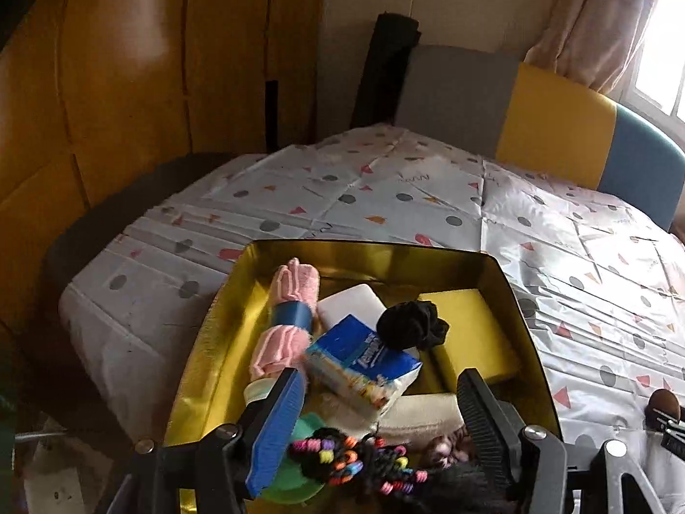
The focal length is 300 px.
farther from camera: the headboard located at 498,107 or the black cloth located at 409,324?
1: the black cloth
2: the headboard
2
The black cloth located at 409,324 — how wide is it in reality?
1: 0.03m
2: 0.05m
1
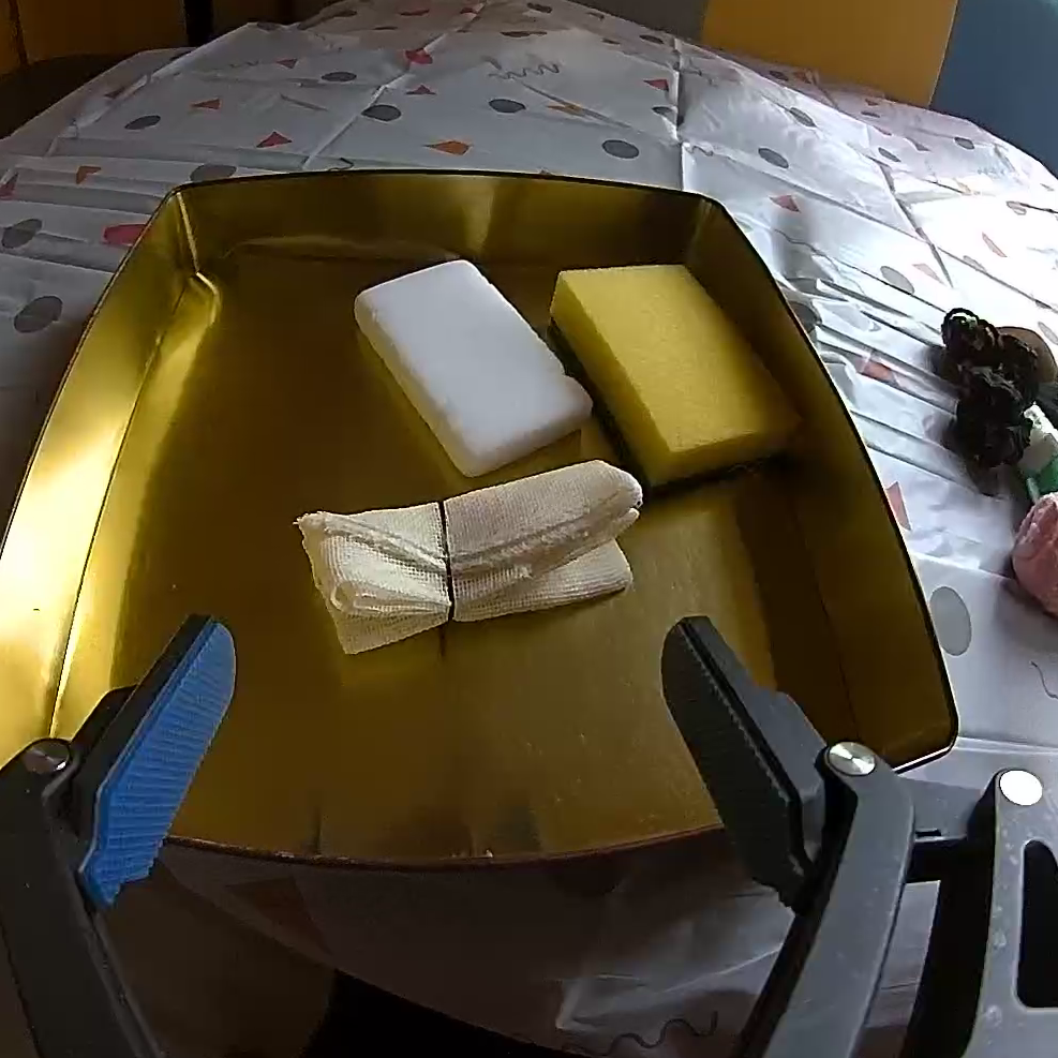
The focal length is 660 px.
farther from camera: the sponge located at 689,395 or the cloth located at 523,545?
1: the sponge
2: the cloth
1
The cloth located at 523,545 — how wide is it in reality?
1: 0.04m
2: 0.02m
3: 0.08m
1
